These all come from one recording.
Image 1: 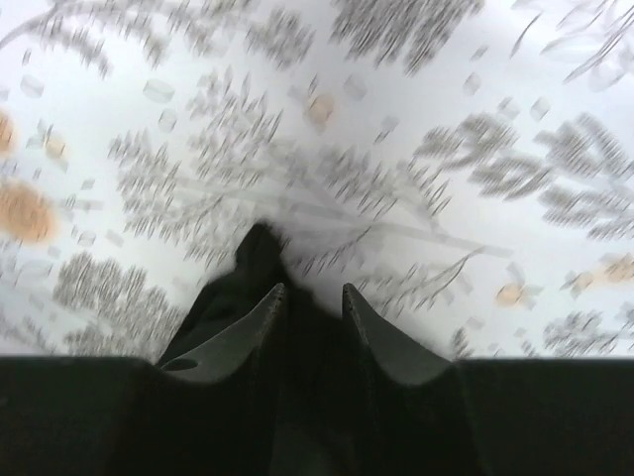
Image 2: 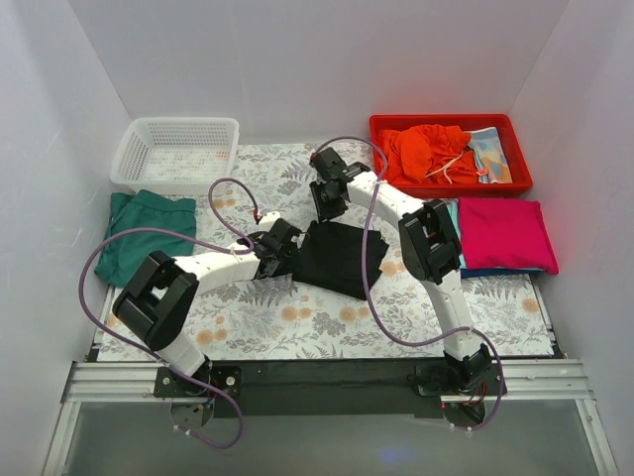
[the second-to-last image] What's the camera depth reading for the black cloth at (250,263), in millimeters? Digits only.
163
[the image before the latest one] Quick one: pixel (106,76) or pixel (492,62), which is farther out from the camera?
pixel (106,76)
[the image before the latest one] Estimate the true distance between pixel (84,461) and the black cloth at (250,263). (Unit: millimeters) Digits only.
134
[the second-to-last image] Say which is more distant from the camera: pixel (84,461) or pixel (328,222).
pixel (328,222)
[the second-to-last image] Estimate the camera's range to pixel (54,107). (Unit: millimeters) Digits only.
160
